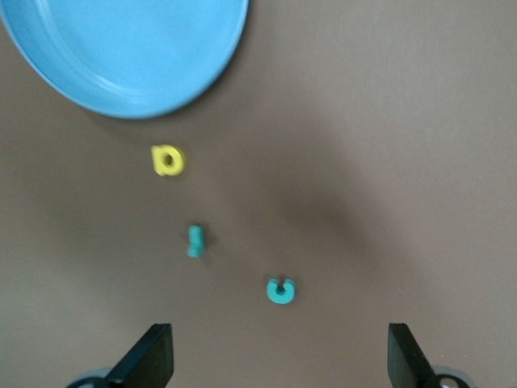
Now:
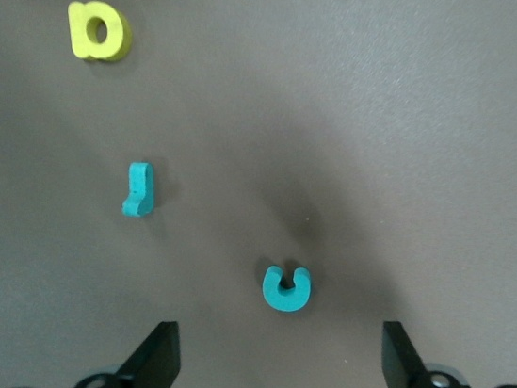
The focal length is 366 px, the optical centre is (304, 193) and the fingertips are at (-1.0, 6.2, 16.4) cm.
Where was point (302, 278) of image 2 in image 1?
[288, 285]
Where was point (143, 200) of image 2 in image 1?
[198, 247]
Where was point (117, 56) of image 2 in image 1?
[180, 172]
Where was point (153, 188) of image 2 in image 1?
[203, 240]
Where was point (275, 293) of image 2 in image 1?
[274, 294]
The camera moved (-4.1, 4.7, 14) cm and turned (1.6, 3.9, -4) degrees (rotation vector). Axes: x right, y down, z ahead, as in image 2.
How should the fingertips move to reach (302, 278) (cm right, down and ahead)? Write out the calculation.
Same point in image 1: (288, 285)
Lens distortion: small
Without the rotation = (288, 285) rotated by (-1.6, -3.9, 4) degrees = (256, 294)
Disparity in x = 256 - 302 = -46 px
Pixels from centre = 256 - 304 = -48 px
Depth = (focal length * move right - pixels from centre * move ahead) / disparity = (366 * (-4.1) - (-48) * 14) / (-46) = (-1500.6 - (-672)) / (-46) = -828.6 / (-46) = 18.0 cm
Right of the camera = (x - centre x) * depth / focal length = (302 - 304) * 18.0 / 366 = -0.1 cm
Down from the camera = (y - centre y) * depth / focal length = (278 - 193) * 18.0 / 366 = 4.2 cm
Offset = (right, down, depth) - fingertips = (-0.1, 4.2, 18.0) - (-1.0, 6.2, 16.4) = (0.9, -2.0, 1.6) cm
Would the fingertips close on that exact spot? no
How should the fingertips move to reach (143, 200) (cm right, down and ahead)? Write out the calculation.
Same point in image 1: (198, 247)
Lens distortion: small
Without the rotation = (198, 247) rotated by (-1.6, -3.9, 4) degrees = (166, 250)
Disparity in y = 250 - 200 = 50 px
Pixels from centre = 250 - 193 = 57 px
Depth = (focal length * move down - pixels from centre * move ahead) / disparity = (366 * 4.7 - 57 * 14) / 50 = (1720.2 - 798) / 50 = 922.2 / 50 = 18.4 cm
Right of the camera = (x - centre x) * depth / focal length = (143 - 304) * 18.4 / 366 = -8.1 cm
Down from the camera = (y - centre y) * depth / focal length = (200 - 193) * 18.4 / 366 = 0.4 cm
Offset = (right, down, depth) - fingertips = (-8.1, 0.4, 18.4) - (-1.0, 6.2, 16.4) = (-7.1, -5.8, 2.0) cm
Would the fingertips close on that exact spot? no
